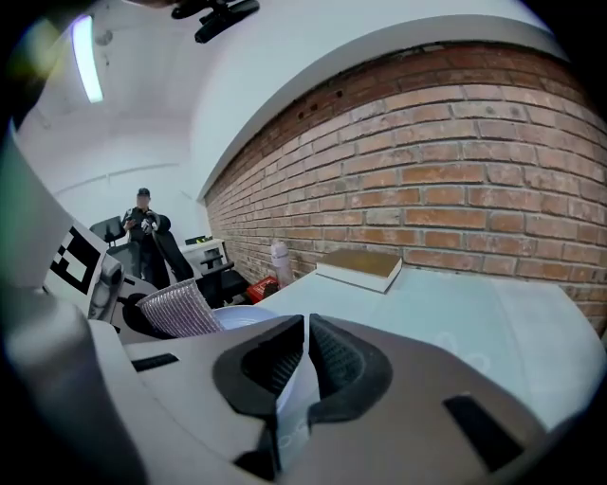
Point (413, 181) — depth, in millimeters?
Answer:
~333 mm
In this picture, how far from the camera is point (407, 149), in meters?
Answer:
~0.318 m
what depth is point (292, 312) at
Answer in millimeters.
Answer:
~286 mm
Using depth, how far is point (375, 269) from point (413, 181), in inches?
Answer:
~10.7 in
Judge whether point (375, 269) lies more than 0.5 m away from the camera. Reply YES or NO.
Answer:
NO
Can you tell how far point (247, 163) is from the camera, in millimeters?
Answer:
~882 mm
